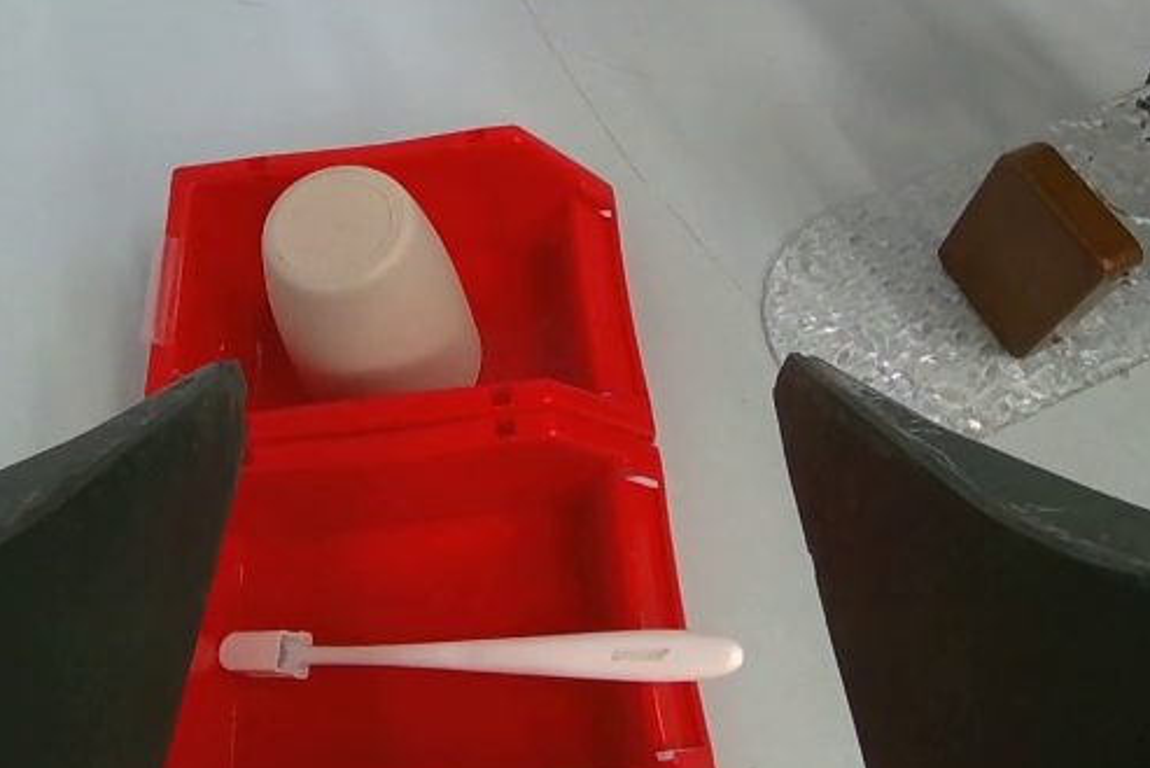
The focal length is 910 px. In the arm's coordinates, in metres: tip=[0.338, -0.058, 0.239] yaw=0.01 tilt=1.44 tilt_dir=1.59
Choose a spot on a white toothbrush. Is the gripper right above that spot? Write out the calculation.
White toothbrush: at (628, 654)
Where the gripper would land: (566, 647)
Gap right in the image ≈ 0.021 m
Gap up in the image ≈ -0.012 m
Image right, in the arm's axes = (cos(yaw), sin(yaw)) = (cos(0.01), sin(0.01)) = (1.000, 0.010)
Image up, in the arm's axes = (-sin(yaw), cos(yaw)) = (-0.010, 1.000)
Move = gap right × image right + gap up × image up = 0.021 × (1.000, 0.010) + (-0.012) × (-0.010, 1.000) = (0.021, -0.012) m
Target = tip + move = (0.338, -0.058) + (0.021, -0.012) = (0.359, -0.070) m
Distance to move = √(0.021² + (-0.012)²) = 0.024 m
Lined up (within 0.02 m)? 0.024 ≥ 0.02, so no
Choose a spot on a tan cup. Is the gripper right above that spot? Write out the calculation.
Tan cup: at (369, 309)
Where the gripper would land: (566, 647)
Gap right in the image ≈ -0.065 m
Gap up in the image ≈ 0.103 m
Image right, in the arm's axes = (cos(yaw), sin(yaw)) = (cos(0.01), sin(0.01)) = (1.000, 0.010)
Image up, in the arm's axes = (-sin(yaw), cos(yaw)) = (-0.010, 1.000)
Move = gap right × image right + gap up × image up = -0.065 × (1.000, 0.010) + 0.103 × (-0.010, 1.000) = (-0.066, 0.102) m
Target = tip + move = (0.338, -0.058) + (-0.066, 0.102) = (0.272, 0.044) m
Distance to move = √((-0.066)² + 0.102²) = 0.121 m
Lined up (within 0.02 m)? 0.121 ≥ 0.02, so no
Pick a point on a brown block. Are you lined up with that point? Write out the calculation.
Brown block: at (1034, 253)
Where the gripper would land: (566, 647)
Gap right in the image ≈ 0.189 m
Gap up in the image ≈ 0.132 m
Image right, in the arm's axes = (cos(yaw), sin(yaw)) = (cos(0.01), sin(0.01)) = (1.000, 0.010)
Image up, in the arm's axes = (-sin(yaw), cos(yaw)) = (-0.010, 1.000)
Move = gap right × image right + gap up × image up = 0.189 × (1.000, 0.010) + 0.132 × (-0.010, 1.000) = (0.188, 0.134) m
Target = tip + move = (0.338, -0.058) + (0.188, 0.134) = (0.526, 0.076) m
Distance to move = √(0.188² + 0.134²) = 0.231 m
Lined up (within 0.02 m)? 0.231 ≥ 0.02, so no
